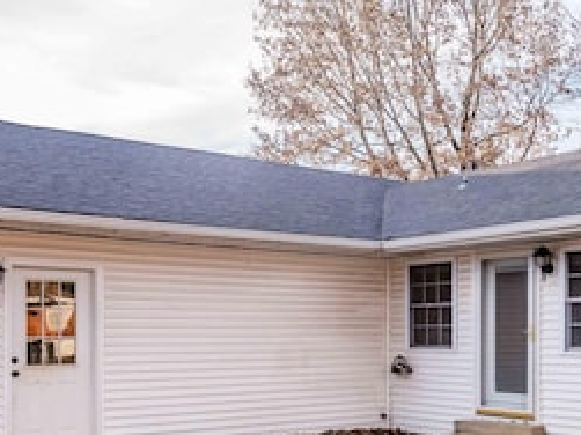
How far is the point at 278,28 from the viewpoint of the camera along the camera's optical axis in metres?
22.5

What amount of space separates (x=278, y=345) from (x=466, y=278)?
2.38 metres

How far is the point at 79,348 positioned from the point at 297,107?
14338 mm

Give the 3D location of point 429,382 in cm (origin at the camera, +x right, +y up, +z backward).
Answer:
(174, -207, -1043)

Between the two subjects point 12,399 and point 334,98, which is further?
point 334,98

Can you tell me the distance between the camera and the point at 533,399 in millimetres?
9209

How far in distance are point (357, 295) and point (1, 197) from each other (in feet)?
15.3

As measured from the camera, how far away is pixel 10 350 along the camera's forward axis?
8.27m

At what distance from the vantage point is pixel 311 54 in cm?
2217

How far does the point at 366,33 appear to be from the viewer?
72.0 ft

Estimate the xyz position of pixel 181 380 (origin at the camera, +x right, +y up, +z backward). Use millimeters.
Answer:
(-1185, -1794, -9304)

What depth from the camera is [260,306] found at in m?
9.98

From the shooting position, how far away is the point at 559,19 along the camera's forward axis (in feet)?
70.4

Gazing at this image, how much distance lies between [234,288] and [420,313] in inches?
97.9

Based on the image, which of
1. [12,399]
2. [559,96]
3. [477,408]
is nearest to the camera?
[12,399]

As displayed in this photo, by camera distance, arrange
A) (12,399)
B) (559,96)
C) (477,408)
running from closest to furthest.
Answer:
(12,399) < (477,408) < (559,96)

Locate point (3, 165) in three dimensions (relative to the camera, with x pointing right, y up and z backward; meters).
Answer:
(-2.96, 0.52, -9.10)

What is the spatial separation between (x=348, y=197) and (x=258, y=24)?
1175 centimetres

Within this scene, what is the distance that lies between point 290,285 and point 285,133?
41.2 feet

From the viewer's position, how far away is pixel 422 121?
2171cm

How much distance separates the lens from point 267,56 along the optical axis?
74.6 feet

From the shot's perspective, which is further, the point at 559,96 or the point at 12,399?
the point at 559,96
